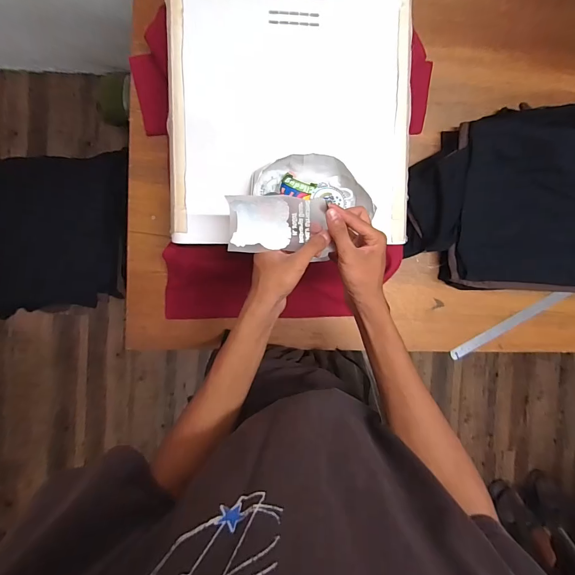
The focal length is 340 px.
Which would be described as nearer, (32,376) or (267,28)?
(267,28)

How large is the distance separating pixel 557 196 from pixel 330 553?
836 millimetres

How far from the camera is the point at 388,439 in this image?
41.2 centimetres

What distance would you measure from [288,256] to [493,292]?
0.58m

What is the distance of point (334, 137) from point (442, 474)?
20.09 inches

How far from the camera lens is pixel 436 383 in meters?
1.64

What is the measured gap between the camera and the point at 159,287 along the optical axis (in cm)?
71.6

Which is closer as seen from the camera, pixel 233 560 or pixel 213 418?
pixel 233 560

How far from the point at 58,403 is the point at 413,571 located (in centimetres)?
168.9

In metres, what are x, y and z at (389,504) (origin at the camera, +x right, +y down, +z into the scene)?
(0.089, 0.185, 0.306)

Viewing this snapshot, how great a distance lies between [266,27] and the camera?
51.6 cm

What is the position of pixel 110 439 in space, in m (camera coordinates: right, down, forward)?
(-0.768, 0.653, 1.558)

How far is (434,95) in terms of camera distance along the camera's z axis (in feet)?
2.30

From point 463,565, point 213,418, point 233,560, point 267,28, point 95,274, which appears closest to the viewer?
point 233,560

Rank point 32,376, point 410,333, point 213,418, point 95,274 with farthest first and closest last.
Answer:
point 32,376
point 95,274
point 410,333
point 213,418

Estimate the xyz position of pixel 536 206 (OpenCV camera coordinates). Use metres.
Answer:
(0.572, -0.189, 0.741)

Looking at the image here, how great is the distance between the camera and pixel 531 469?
170.2 centimetres

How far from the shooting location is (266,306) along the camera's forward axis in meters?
0.42

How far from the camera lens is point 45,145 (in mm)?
1402

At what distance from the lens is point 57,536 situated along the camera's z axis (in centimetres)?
27.8

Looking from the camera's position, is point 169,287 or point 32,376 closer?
point 169,287

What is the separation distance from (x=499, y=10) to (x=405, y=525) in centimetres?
102.2

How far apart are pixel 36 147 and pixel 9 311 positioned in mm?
801
